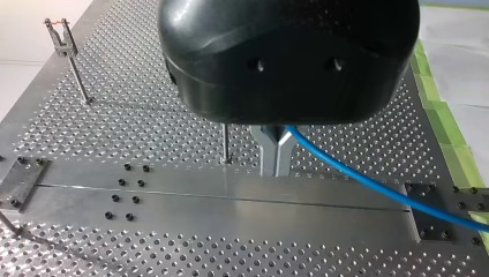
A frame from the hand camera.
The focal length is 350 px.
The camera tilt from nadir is 44 deg.
